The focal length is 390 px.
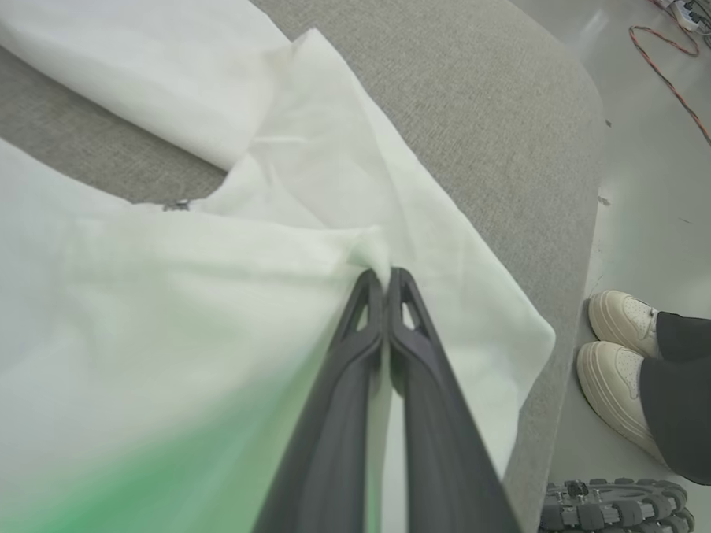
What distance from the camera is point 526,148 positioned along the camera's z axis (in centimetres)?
22.2

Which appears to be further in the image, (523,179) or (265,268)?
(523,179)

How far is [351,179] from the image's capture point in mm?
156

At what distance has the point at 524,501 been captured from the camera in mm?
152

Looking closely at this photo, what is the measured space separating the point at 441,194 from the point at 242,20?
12.1cm

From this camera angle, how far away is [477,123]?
0.695ft

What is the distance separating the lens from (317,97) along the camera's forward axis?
16.3 centimetres

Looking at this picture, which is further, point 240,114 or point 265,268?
point 240,114

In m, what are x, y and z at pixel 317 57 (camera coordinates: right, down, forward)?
(-0.017, -0.093, 0.168)

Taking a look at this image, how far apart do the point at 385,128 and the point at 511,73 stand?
0.143 meters

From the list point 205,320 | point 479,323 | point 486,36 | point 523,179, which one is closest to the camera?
point 205,320

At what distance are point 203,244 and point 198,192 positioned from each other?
0.036 metres

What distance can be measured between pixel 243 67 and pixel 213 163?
47 millimetres

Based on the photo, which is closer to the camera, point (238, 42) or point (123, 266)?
point (123, 266)

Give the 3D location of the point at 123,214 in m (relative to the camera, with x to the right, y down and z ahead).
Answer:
(-0.080, -0.018, 0.134)

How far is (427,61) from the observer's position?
0.214 m

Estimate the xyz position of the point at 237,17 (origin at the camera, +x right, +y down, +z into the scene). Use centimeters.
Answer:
(-5.4, -11.4, 17.1)

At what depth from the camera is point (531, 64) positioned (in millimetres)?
264

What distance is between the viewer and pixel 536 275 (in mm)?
187

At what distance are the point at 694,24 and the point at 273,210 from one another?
2.503 meters

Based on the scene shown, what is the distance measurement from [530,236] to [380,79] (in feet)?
0.367

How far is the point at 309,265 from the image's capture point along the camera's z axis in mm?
131

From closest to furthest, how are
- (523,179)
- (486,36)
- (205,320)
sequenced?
(205,320), (523,179), (486,36)
